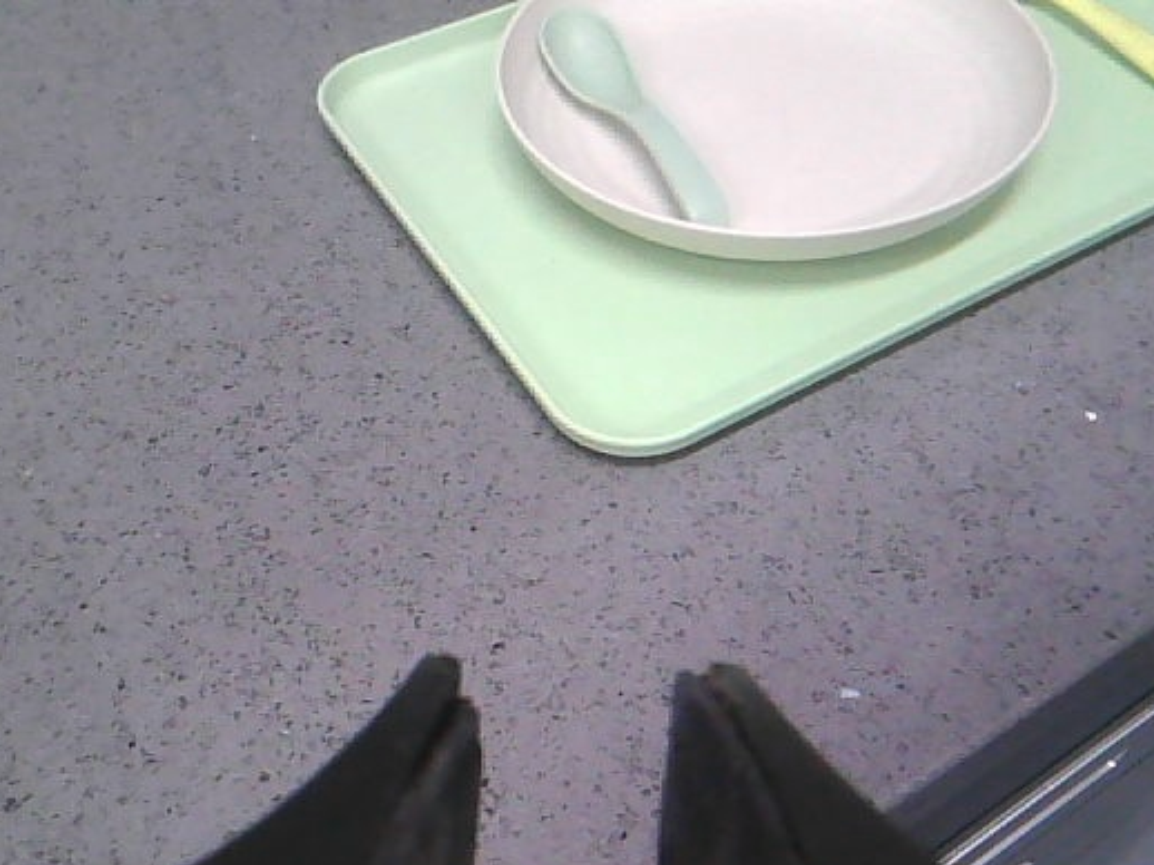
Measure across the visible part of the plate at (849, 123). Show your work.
Physical size ≈ 20.2 cm
Opposite edges: (513, 130), (1045, 130)
Size in pixels = 1045 - 513 = 532 px
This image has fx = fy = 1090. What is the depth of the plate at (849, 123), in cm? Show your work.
Depth = focal length × physical size / size in pixels = 1090 × 20.2 / 532 = 41.4 cm
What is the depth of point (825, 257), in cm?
39.3
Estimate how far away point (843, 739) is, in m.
0.299
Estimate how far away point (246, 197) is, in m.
0.454
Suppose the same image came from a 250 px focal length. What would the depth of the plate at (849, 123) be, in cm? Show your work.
Depth = focal length × physical size / size in pixels = 250 × 20.2 / 532 = 9.5 cm
